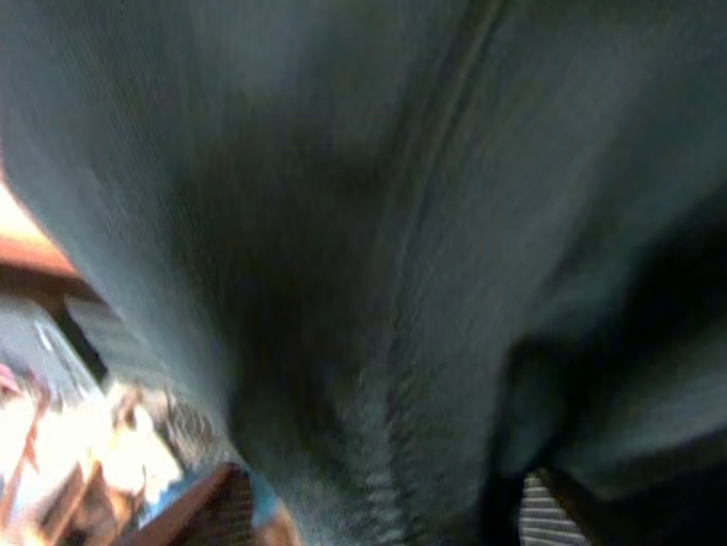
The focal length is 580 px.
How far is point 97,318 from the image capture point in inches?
10.20

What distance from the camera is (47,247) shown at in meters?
0.264

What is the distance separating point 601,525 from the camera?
0.069 meters

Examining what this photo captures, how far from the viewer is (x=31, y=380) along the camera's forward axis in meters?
0.304

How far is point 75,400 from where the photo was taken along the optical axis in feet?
1.003

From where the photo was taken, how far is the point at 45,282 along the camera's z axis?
0.867 feet

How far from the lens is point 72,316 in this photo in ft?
0.860

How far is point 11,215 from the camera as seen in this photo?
25.3 centimetres
